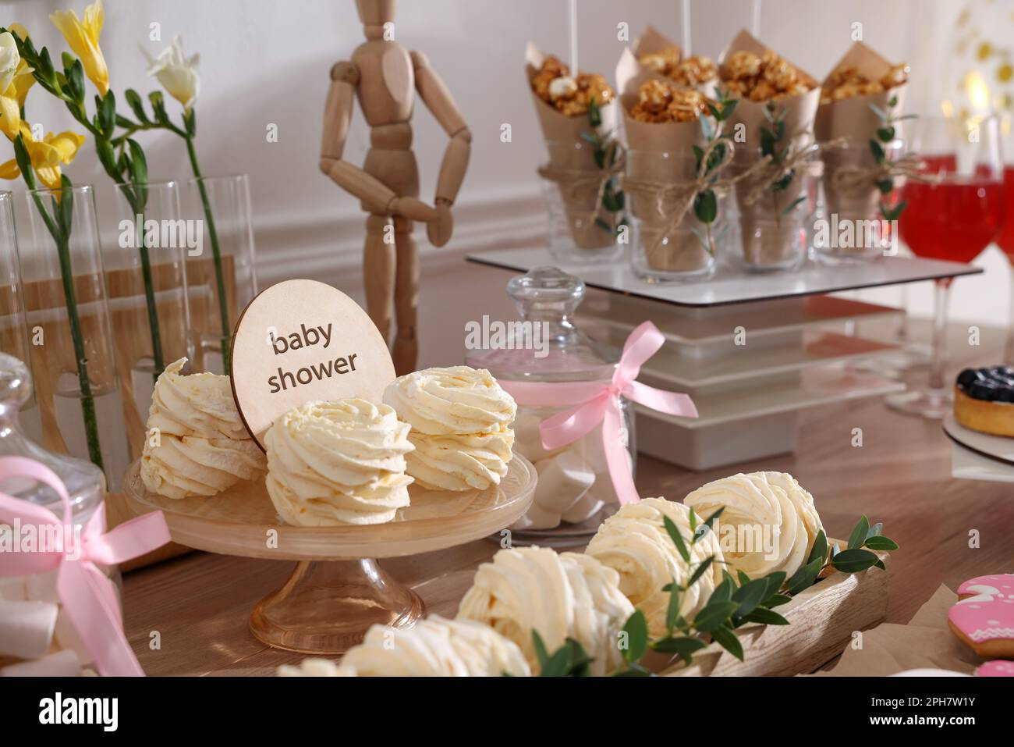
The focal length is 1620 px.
- required jaw opening for the eucalyptus sprig @ (741, 593) (cm): 6.8
- the glass cake stand @ (334, 551) real-world length (cm): 18.2
- the stemmed wine glass @ (950, 223) width estimate (cm): 7.2
- the clear glass vase @ (73, 332) length (cm): 16.2
- depth of the eucalyptus sprig @ (741, 593) (cm): 70.0
- the stemmed wine glass @ (950, 223) real-world length (cm): 21.9
